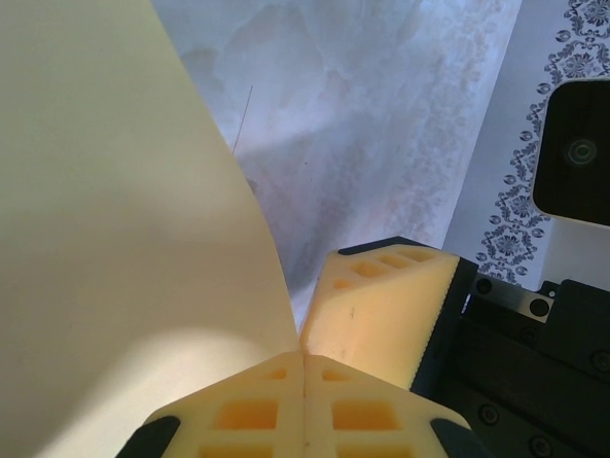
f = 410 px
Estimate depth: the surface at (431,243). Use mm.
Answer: 424 mm
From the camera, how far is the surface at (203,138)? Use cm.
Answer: 9.3 cm
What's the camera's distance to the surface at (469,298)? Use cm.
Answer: 13.8 cm
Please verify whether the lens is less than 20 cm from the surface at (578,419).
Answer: Yes
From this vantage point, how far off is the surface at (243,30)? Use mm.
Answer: 91 mm
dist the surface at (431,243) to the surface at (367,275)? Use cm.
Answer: 34.4 cm
